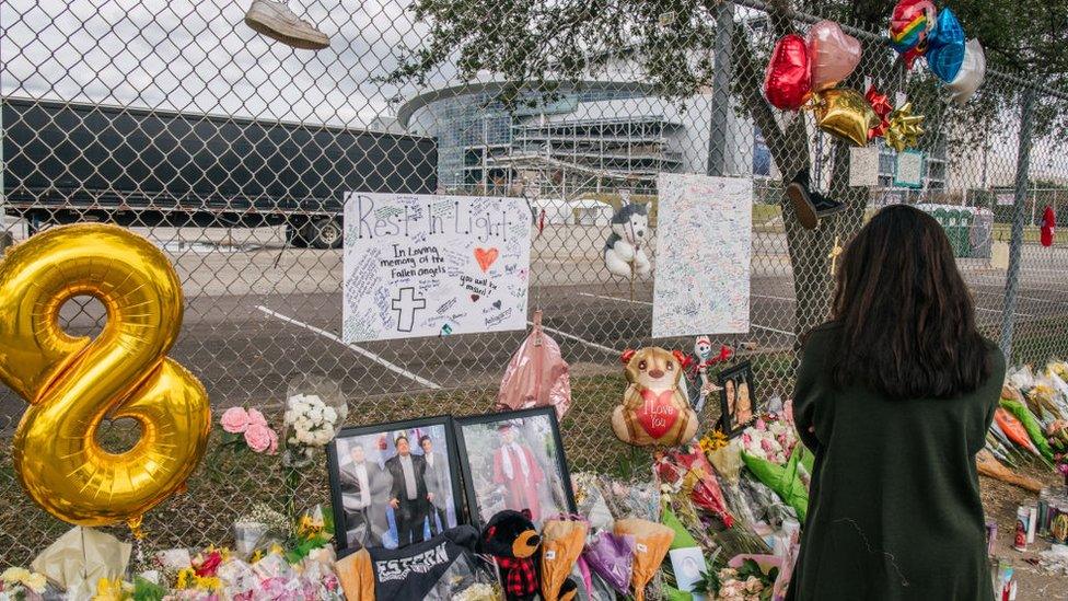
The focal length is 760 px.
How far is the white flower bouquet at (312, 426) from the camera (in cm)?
230.9
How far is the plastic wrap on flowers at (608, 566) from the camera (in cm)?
249.2
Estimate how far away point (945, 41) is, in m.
3.832
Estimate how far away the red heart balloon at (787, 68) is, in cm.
332.8
